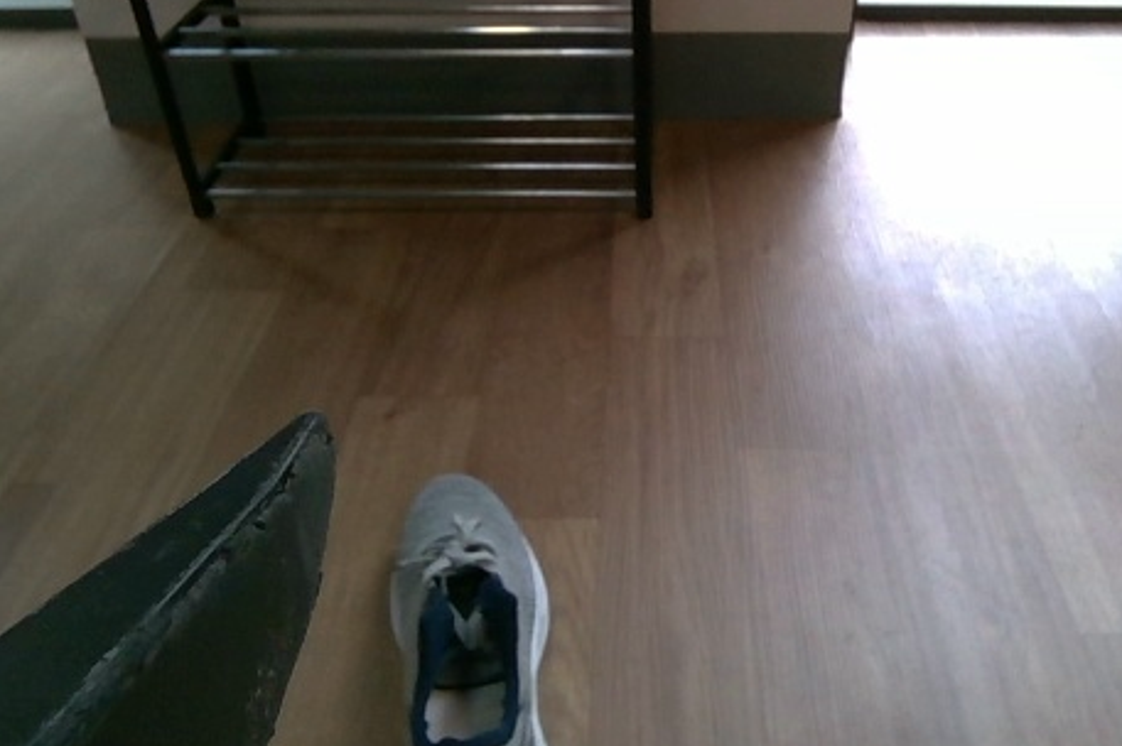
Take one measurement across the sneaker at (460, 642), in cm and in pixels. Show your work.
True size ≈ 8.9 cm
Endpoints: (399, 644), (546, 640)
Apparent size = √((546 - 399)² + (644 - 640)²) = 147 px
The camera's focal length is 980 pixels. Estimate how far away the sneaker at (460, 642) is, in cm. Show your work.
Depth = focal length · true size / apparent size = 980 · 8.9 / 147 = 59.3 cm
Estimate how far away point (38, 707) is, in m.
0.061
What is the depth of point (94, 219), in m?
1.046
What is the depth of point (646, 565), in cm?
68.4
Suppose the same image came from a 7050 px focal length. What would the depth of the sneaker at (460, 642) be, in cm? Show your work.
Depth = focal length · true size / apparent size = 7050 · 8.9 / 147 = 426.8 cm
